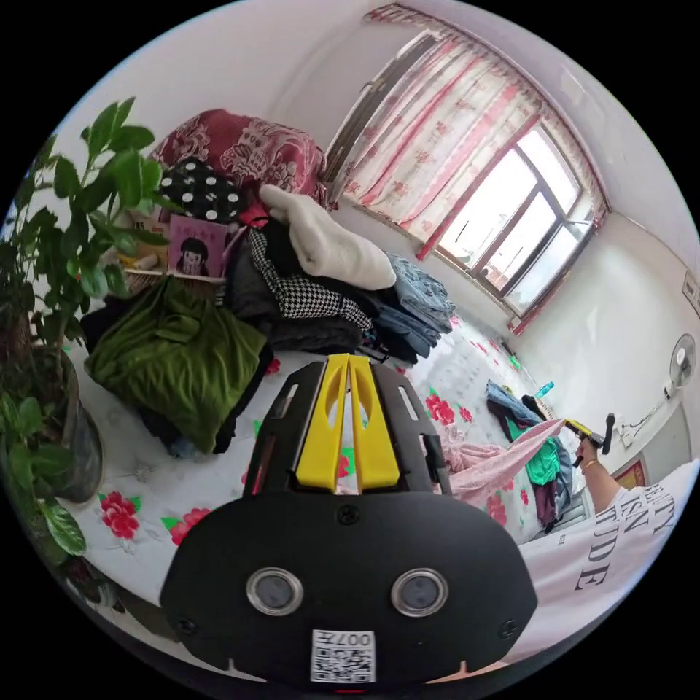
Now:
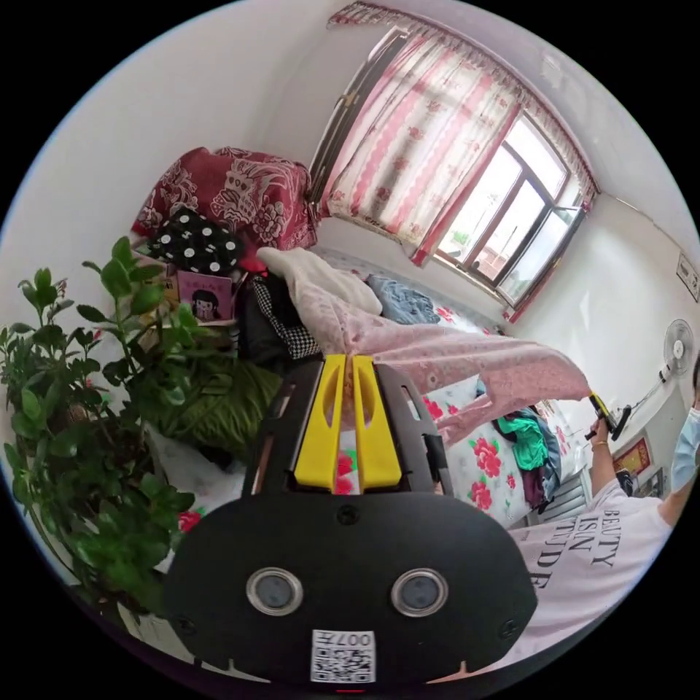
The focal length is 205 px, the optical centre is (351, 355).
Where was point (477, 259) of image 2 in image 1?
[486, 267]
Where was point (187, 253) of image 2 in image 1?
[185, 197]
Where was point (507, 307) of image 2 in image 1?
[513, 317]
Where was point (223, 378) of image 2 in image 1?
[187, 322]
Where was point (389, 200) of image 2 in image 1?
[407, 196]
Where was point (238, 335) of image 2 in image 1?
[224, 292]
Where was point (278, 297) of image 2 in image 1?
[276, 246]
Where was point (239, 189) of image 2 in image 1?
[253, 145]
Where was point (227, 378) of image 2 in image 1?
[192, 322]
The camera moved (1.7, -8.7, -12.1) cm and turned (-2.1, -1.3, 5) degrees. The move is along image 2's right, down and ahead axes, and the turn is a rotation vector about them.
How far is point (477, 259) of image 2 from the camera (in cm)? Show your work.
In image 1: (486, 267)
Lens distortion: too large to triangulate
Estimated depth ≈ 181.6 cm
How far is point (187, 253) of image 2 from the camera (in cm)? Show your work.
In image 1: (185, 197)
Lens distortion: too large to triangulate
Estimated depth ≈ 45.5 cm
